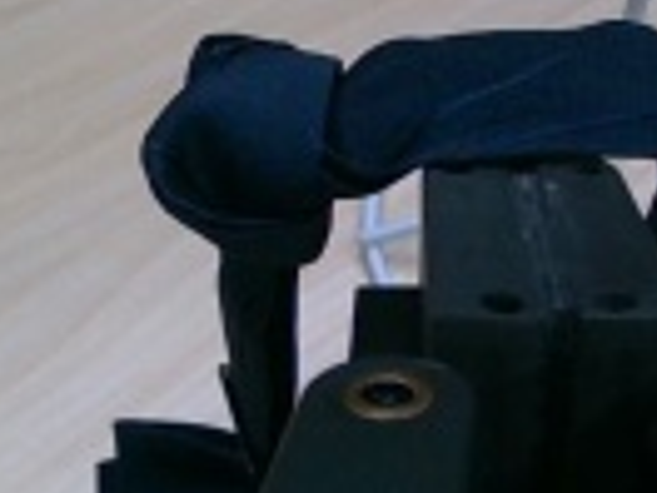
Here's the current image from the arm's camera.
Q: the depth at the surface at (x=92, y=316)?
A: around 13.2 in
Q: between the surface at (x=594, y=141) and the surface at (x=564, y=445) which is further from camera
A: the surface at (x=594, y=141)
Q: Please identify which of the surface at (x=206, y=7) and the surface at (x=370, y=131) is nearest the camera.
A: the surface at (x=370, y=131)
